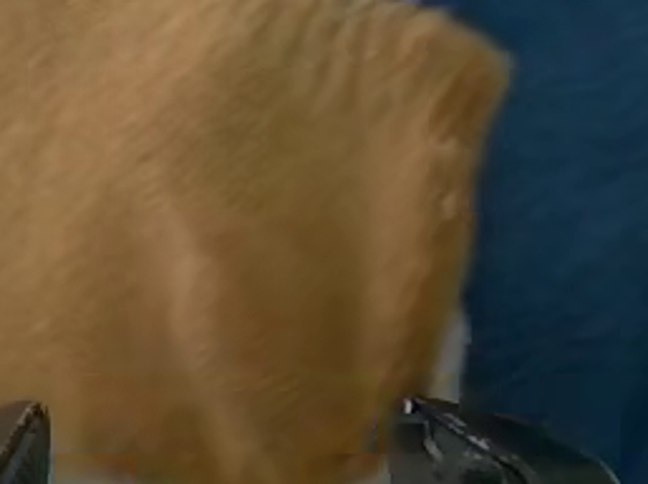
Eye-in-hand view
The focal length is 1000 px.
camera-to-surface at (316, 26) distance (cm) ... 12
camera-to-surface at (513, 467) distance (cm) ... 8
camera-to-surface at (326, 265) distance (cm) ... 11
